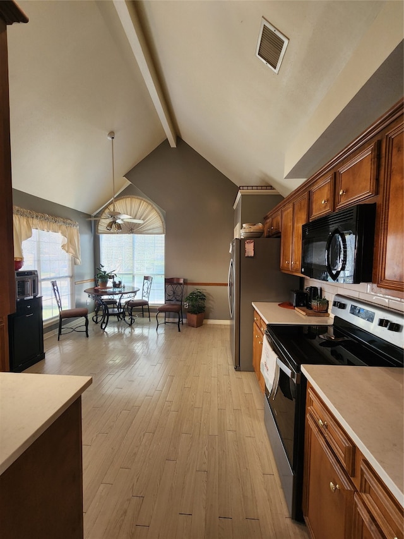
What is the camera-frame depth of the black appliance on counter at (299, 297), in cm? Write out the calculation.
Edges: (299, 289), (299, 307)
Actual size across the view ≈ 19.7 cm
Apparent size = 307 − 289 = 18 px
Focal length ≈ 240 px
Depth = focal length × actual size / apparent size = 240 × 19.7 / 18 = 262.7 cm
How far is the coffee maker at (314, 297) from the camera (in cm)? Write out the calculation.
Edges: (313, 286), (313, 310)
Actual size across the view ≈ 25.0 cm
Apparent size = 310 − 286 = 24 px
Depth = focal length × actual size / apparent size = 240 × 25.0 / 24 = 250.0 cm
